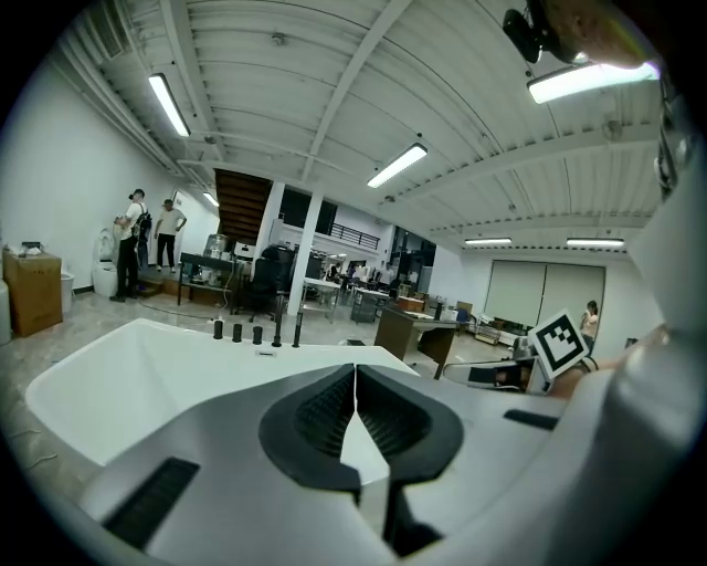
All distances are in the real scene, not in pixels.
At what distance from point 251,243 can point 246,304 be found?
1.665 m

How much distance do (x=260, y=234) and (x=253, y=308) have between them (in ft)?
5.016

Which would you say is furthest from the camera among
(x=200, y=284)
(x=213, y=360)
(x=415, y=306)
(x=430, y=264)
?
(x=430, y=264)

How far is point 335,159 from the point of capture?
253.0 centimetres

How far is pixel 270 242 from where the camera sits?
177.59 inches

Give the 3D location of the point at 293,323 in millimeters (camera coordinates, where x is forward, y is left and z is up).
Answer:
(2895, 1088, -745)

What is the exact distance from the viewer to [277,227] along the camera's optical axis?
4.671 meters

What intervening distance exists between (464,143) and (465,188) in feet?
3.535

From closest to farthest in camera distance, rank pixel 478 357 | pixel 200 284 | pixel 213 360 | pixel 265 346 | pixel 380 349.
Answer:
pixel 213 360 → pixel 265 346 → pixel 380 349 → pixel 200 284 → pixel 478 357

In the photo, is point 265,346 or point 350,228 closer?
point 265,346

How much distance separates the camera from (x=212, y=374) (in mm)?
485

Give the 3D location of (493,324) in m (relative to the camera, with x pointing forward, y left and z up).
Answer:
(4.061, -4.197, -1.259)

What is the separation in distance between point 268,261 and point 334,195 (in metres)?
2.011

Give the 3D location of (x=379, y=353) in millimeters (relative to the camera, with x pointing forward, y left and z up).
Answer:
(1041, -173, -466)

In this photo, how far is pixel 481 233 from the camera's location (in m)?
3.815

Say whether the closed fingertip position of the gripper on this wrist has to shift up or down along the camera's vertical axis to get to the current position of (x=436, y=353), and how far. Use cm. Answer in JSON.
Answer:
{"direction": "down", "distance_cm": 85.5}

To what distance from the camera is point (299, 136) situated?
2.022m

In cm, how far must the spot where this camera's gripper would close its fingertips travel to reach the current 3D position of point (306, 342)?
245.1

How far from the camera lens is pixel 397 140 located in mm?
1840

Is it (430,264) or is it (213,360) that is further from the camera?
(430,264)

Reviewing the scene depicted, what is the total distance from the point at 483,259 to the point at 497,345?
272.6 cm

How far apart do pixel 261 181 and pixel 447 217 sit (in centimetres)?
456.7

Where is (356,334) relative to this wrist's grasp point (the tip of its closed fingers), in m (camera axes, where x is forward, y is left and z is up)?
(2.991, -0.053, -0.939)

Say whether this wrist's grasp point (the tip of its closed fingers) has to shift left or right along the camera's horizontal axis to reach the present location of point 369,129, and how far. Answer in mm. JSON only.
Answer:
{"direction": "right", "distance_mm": 209}

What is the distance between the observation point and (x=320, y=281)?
3404 mm

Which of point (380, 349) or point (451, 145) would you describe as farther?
point (451, 145)

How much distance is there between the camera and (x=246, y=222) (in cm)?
410.0
